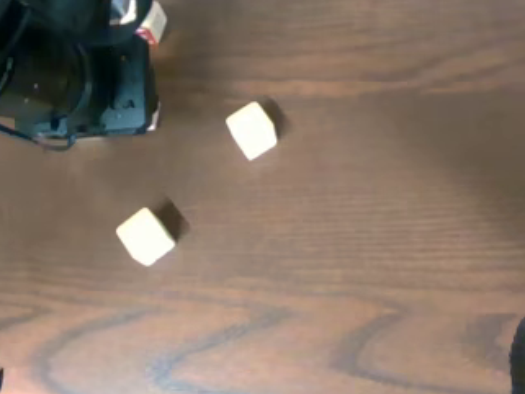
breadth of the block at pixel 143,232: 34 mm
